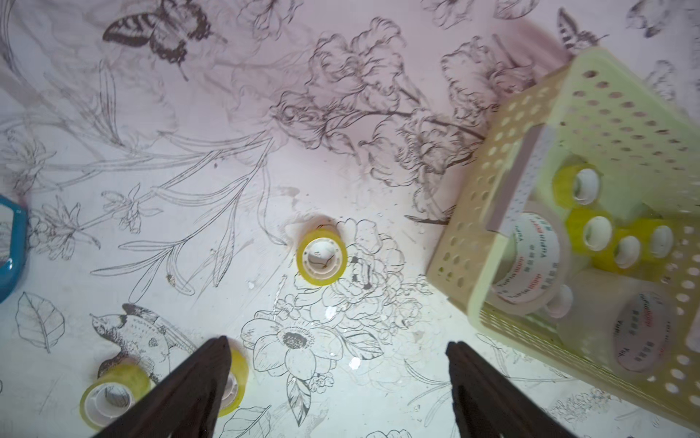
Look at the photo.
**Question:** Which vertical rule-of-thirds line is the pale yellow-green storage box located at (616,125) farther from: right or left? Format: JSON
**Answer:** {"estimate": "left"}

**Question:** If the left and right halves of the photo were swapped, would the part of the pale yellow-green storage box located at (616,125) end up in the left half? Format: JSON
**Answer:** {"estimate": "yes"}

